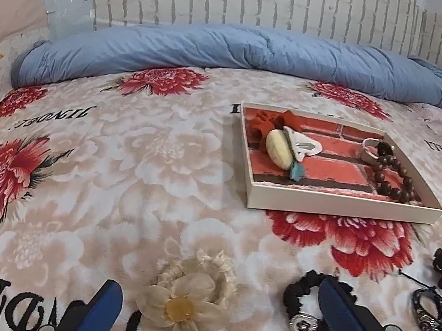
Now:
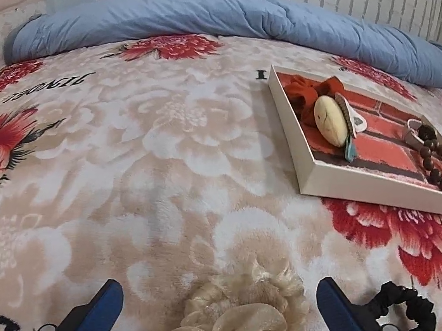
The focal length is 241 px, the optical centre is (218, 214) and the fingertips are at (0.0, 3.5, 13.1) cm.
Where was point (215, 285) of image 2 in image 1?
[177, 265]
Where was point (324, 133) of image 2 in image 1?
[273, 160]
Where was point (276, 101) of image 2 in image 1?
[241, 133]
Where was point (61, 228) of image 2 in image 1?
[76, 231]
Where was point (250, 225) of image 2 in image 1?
[206, 229]
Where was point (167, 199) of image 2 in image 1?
[150, 212]
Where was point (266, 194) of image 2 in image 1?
[221, 208]
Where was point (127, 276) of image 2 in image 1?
[122, 262]
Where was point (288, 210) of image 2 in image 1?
[237, 219]
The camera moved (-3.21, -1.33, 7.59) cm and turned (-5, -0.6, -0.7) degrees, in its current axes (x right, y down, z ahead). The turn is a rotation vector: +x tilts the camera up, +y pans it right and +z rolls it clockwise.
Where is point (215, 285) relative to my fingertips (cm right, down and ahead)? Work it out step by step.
Match in image 1: (177, 265)
Lens distortion: small
Without the rotation = (177, 265) rotated by (5, 0.6, 0.7) degrees = (180, 243)
Parallax in y = 243 − 285 = -42 px
Pixels from centre = 243 − 214 = 29 px
Depth = (focal length × move down − pixels from centre × move ahead) ÷ parallax = (241 × (-1.33) − 29 × 7.59) ÷ (-42) = (-320.53 − 220.11) ÷ (-42) = -540.64 ÷ (-42) = 12.9 cm
Right of the camera = (x − centre x) × depth ÷ focal length = (215 − 218) × 12.9 ÷ 241 = -0.2 cm
Down from the camera = (y − centre y) × depth ÷ focal length = (285 − 214) × 12.9 ÷ 241 = 3.8 cm
From the fingertips = (right, down, depth) − fingertips = (-0.2, 3.8, 12.9) − (0.0, 3.5, 13.1) = (-0.2, 0.3, -0.2) cm
Would the fingertips close on that exact spot? yes
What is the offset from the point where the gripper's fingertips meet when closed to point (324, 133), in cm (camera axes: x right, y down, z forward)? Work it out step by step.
Match in image 1: (273, 160)
Lens distortion: too large to triangulate
Estimated depth ≈ 21.6 cm
Right of the camera ≈ 10.6 cm
Down from the camera ≈ -8.2 cm
From the fingertips = (right, down, depth) − fingertips = (10.6, -8.2, 21.6) − (0.0, 3.5, 13.1) = (10.6, -11.7, 8.5) cm
Would the fingertips close on that exact spot? no
